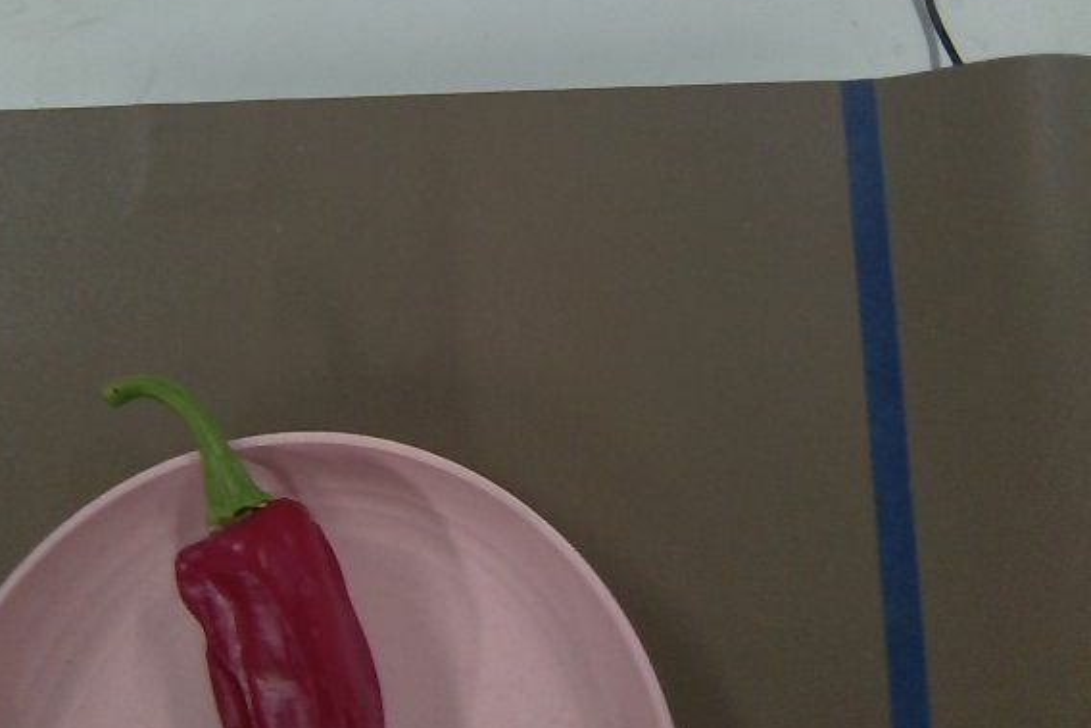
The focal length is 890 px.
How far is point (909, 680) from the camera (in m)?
0.243
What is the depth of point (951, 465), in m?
0.255
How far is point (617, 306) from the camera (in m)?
0.276
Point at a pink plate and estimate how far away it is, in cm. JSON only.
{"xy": [511, 663], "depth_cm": 24.7}
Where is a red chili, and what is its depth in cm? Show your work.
Pixel: (260, 582)
Opposite edges: (182, 597), (329, 546)
Apparent size = sqrt((329 - 182)^2 + (597 - 546)^2) = 156 px
Physical size ≈ 3.8 cm
Depth = focal length * physical size / apparent size = 890 * 3.8 / 156 = 21.7 cm
